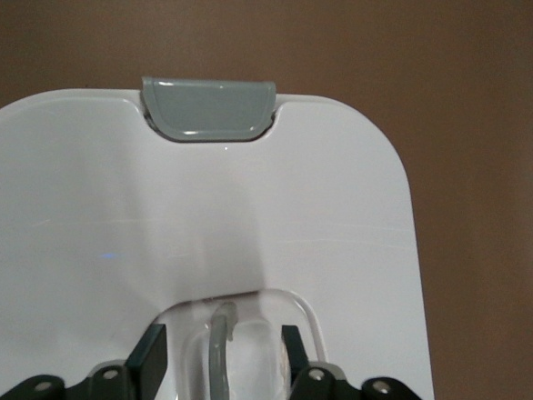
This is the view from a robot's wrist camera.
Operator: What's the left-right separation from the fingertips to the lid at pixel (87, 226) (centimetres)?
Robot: 6 cm to the left, more or less.
